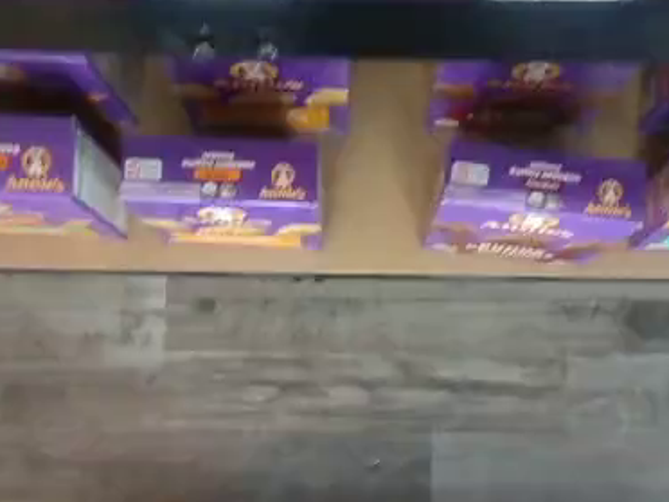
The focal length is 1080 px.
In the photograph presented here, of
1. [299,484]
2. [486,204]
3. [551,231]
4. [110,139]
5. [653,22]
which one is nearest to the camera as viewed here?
[653,22]

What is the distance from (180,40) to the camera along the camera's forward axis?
0.34 m

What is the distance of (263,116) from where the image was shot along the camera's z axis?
0.89 meters

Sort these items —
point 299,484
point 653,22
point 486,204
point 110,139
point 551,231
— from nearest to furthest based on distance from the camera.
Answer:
point 653,22 → point 486,204 → point 551,231 → point 110,139 → point 299,484

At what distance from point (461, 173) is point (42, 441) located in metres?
0.48

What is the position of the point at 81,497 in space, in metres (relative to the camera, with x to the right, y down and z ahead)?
(-0.226, 0.221, 0.970)

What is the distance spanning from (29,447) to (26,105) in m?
0.32

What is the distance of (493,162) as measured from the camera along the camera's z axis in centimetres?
73.6

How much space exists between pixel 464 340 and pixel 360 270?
0.423ft

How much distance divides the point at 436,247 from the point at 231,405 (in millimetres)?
239

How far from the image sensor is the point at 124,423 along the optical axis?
3.211 ft

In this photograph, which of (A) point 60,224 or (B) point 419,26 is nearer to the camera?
(B) point 419,26

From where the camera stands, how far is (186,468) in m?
0.97

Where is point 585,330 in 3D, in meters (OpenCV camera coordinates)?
(0.229, 0.072, 0.985)

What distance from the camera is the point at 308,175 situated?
743 millimetres

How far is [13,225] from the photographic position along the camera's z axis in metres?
0.85

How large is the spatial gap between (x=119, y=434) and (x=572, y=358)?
0.42 metres

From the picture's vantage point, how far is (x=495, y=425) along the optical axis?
3.201 feet

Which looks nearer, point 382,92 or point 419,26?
point 419,26

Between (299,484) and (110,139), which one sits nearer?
(110,139)

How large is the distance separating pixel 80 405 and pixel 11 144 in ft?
1.05

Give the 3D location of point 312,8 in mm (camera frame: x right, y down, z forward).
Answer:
(-7, -71, 320)

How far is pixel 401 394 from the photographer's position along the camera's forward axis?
98.0cm
